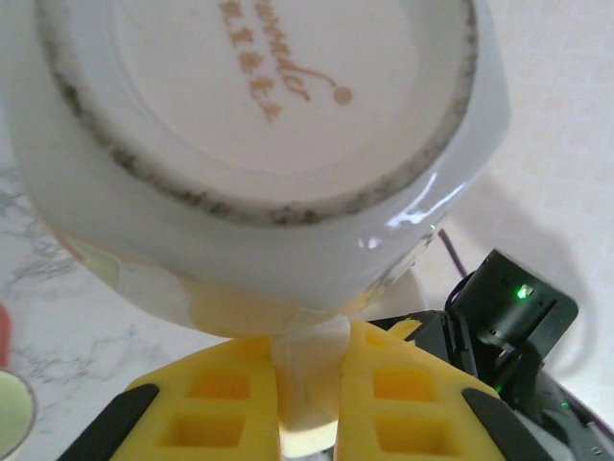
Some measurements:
Operator: Checking: how far is the point at [46, 330] from my camera right now?
Robot: Maybe 37.3 centimeters.
Operator: the point at [331, 167] further from lens than the point at [523, 235]
(Y/N)
Robot: N
Operator: At what distance from the camera does the point at [437, 280] appear?
Robot: Depth: 65.2 centimeters.
Operator: Which object has the greater depth, the point at [79, 58] or the point at [545, 319]?
Robot: Looks like the point at [545, 319].
Operator: I need the actual distance from the point at [79, 58] to the point at [416, 57], not the on-screen one.
Robot: About 4.9 centimeters, straight-line.
Operator: Check whether the distance from the camera to the point at [416, 57] is below 2.7 centimeters. (Y/N)
Robot: N
